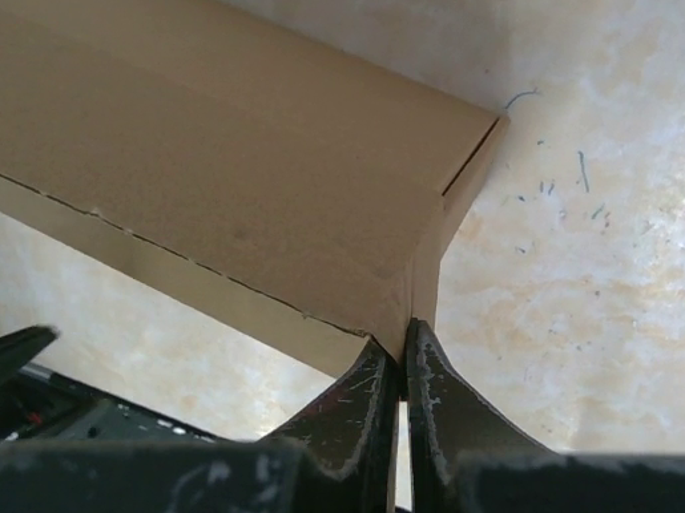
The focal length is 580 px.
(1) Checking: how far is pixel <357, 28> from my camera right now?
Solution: about 0.325 m
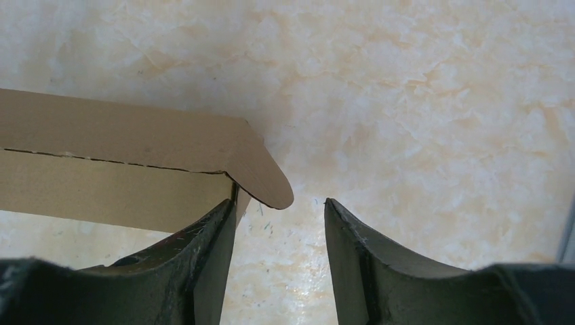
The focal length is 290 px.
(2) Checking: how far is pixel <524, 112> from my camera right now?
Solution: about 0.362 m
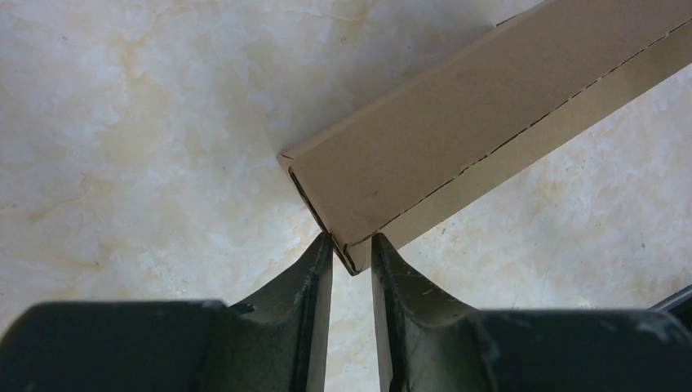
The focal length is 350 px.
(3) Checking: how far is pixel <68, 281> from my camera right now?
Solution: about 0.305 m
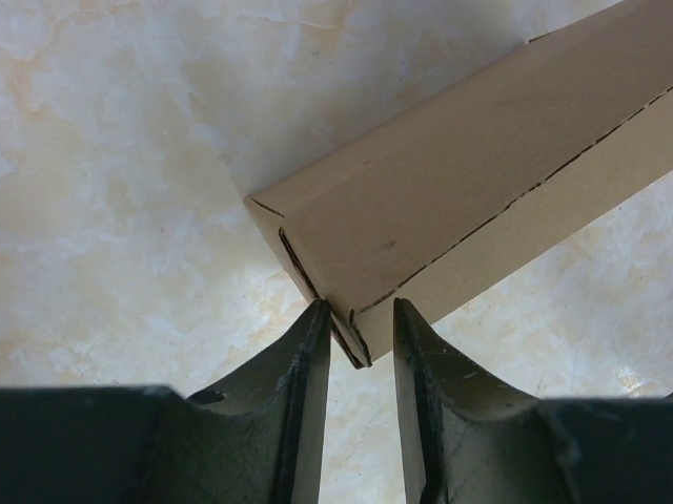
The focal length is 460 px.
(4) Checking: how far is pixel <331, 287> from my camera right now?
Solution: about 0.151 m
